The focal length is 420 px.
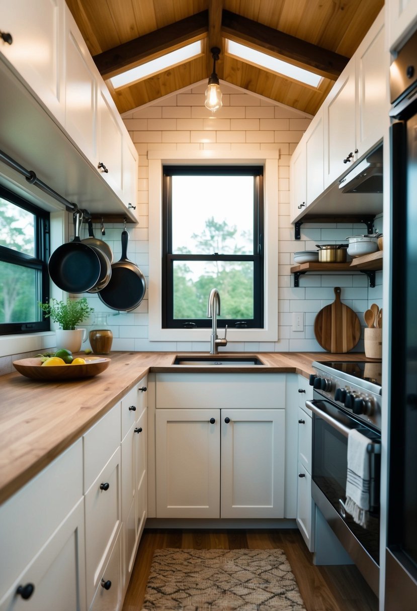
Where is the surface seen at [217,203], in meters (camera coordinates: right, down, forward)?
(0.07, -0.76, 3.16)

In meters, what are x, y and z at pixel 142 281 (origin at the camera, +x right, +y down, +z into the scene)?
(-0.46, -0.17, 2.94)

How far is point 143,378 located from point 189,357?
754 mm

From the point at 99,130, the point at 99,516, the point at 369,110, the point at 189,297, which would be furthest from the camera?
the point at 189,297

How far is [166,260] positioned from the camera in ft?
10.2

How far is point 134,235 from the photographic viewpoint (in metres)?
3.05

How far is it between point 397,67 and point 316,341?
2.07 meters

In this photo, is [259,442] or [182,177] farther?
[182,177]

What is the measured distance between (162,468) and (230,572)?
0.62 meters

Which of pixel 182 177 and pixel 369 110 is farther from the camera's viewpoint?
pixel 182 177

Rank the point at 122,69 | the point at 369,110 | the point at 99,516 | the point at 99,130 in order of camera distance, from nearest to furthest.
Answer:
1. the point at 99,516
2. the point at 369,110
3. the point at 99,130
4. the point at 122,69

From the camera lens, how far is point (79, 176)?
2098mm

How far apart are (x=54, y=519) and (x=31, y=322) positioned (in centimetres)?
175

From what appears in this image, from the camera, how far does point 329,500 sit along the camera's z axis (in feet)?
5.78

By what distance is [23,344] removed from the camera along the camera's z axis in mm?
2178

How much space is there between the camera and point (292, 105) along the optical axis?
303 centimetres

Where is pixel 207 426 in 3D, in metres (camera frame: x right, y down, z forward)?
(0.00, 0.67, 2.35)

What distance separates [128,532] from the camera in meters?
1.77

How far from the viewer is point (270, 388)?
7.70ft

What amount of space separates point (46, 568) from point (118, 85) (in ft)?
8.85

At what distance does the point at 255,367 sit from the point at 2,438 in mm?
1546

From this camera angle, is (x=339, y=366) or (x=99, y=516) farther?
(x=339, y=366)

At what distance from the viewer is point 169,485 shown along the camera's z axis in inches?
92.2
